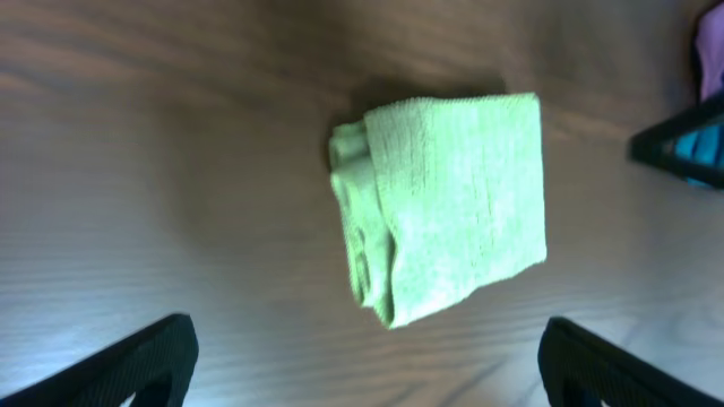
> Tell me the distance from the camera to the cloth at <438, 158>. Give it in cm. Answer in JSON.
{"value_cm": 21.2}
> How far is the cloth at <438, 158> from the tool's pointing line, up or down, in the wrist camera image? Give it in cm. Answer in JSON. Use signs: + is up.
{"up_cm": 0.2}
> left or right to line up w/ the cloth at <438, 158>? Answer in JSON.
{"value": "right"}
